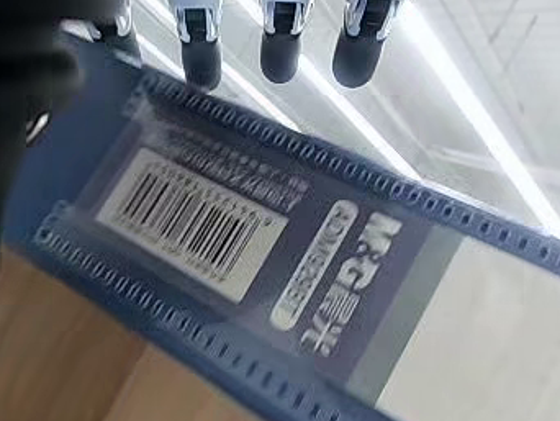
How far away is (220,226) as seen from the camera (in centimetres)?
12.5

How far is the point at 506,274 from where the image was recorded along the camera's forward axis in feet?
0.377

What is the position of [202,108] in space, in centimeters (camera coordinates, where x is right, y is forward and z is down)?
(-2.1, 13.5, -2.7)

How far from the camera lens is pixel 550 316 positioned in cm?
11.3

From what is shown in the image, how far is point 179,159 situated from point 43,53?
0.074m

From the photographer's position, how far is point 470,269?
0.381 ft

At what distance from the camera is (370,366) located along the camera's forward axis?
0.380 ft

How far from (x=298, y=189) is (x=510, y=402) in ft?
0.194

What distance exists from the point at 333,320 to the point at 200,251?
3.4 centimetres

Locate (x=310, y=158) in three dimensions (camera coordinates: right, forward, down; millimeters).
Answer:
(7, 127, -12)

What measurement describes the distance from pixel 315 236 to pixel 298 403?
0.037m

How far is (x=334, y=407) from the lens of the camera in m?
0.116

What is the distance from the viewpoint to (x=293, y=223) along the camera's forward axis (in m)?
0.122

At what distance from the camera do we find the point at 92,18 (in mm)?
65

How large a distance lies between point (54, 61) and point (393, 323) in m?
0.087

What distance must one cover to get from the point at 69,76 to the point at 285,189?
2.70 inches

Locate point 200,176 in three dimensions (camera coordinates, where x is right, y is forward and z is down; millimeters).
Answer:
(-20, 129, -9)

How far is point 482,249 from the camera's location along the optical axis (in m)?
0.116
